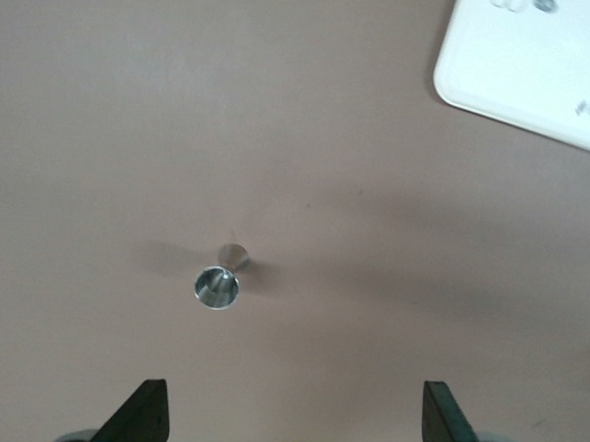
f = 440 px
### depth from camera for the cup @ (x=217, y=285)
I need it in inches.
The camera is 18.9 inches from the cup @ (x=217, y=285).

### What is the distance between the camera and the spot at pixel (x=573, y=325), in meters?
0.586 meters, roughly.

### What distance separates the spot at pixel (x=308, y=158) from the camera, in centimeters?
Around 54.9 centimeters.

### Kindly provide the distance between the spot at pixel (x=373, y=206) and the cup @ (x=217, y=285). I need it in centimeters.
Somewhere around 22.1 centimeters.

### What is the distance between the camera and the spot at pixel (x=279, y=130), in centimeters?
54.3 centimeters from the camera.

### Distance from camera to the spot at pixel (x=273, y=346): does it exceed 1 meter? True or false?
False.

